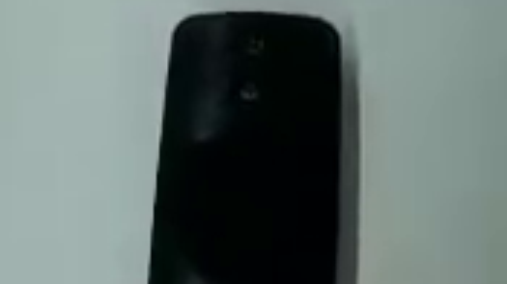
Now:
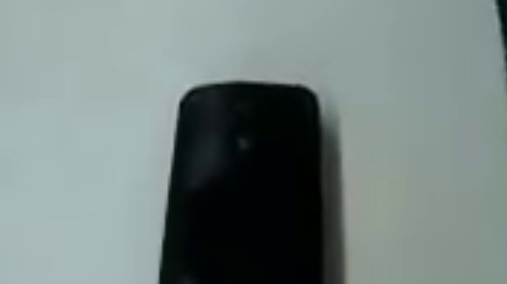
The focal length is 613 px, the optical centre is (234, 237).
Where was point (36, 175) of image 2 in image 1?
[451, 82]
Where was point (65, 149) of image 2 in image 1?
[479, 48]
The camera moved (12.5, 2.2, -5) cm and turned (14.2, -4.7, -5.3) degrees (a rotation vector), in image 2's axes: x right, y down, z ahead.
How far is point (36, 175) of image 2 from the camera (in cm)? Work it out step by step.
In image 1: (451, 82)
Lens distortion: too large to triangulate
Estimated depth: about 18.3 cm
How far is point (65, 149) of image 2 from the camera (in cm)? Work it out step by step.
In image 1: (479, 48)
Lens distortion: too large to triangulate
Estimated depth: about 18.4 cm
